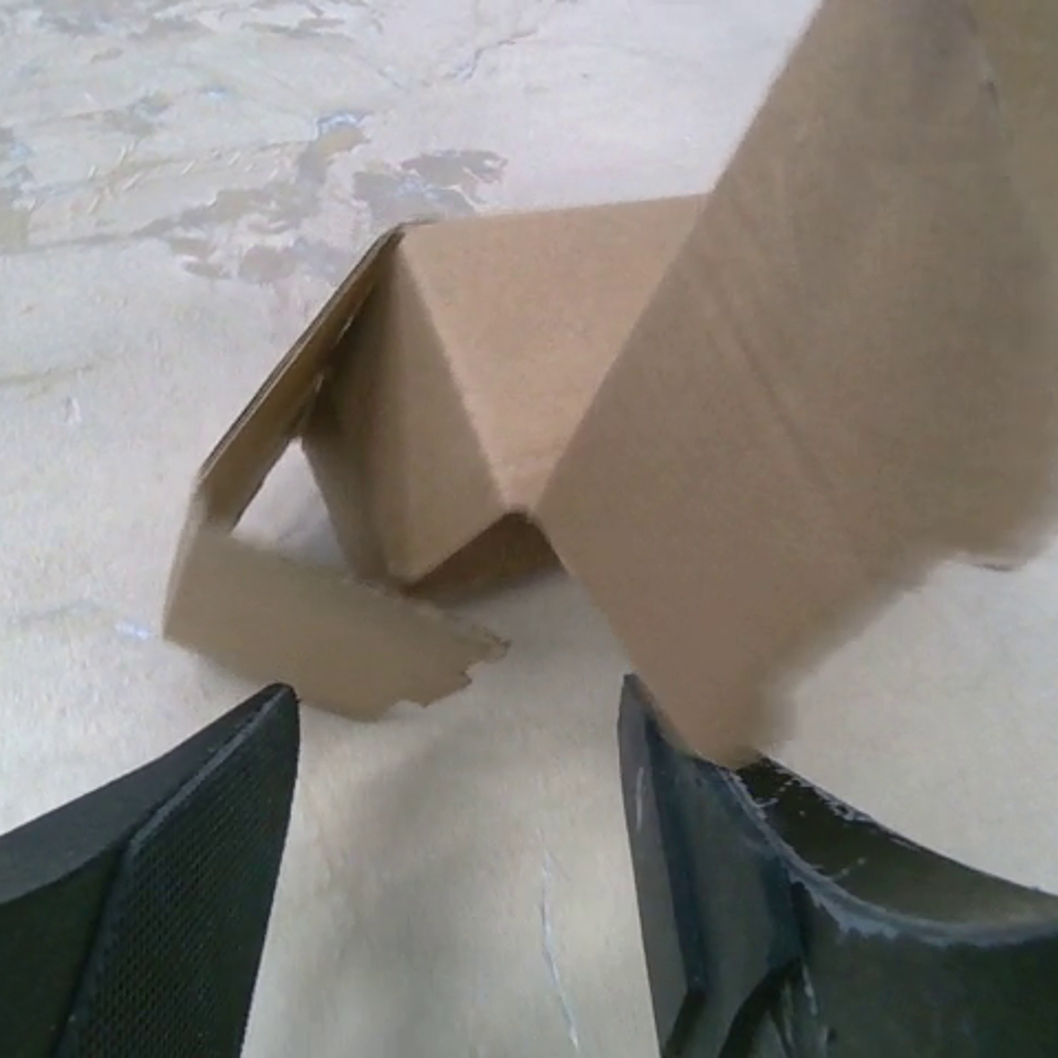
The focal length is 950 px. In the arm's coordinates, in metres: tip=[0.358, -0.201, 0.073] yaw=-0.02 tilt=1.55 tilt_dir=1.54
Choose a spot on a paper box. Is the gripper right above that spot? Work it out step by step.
Paper box: pixel (724, 395)
Where the gripper would land: (451, 846)
Error right in the picture ≈ 0.021 m
Error up in the picture ≈ -0.005 m (measured parallel to the ground, though from here the point appears above the landing spot)
Picture right, in the arm's axes = (cos(yaw), sin(yaw)) = (cos(-0.02), sin(-0.02)) = (1.000, -0.020)
Picture up, in the arm's axes = (-sin(yaw), cos(yaw)) = (0.020, 1.000)
Move = error right * picture right + error up * picture up = 0.021 * (1.000, -0.020) + (-0.005) * (0.020, 1.000) = (0.021, -0.005) m
Target = tip + move = (0.358, -0.201) + (0.021, -0.005) = (0.379, -0.206) m
Distance to move = sqrt(0.021^2 + (-0.005)^2) = 0.022 m
Lined up (within 0.02 m)? 0.022 >= 0.02, so no
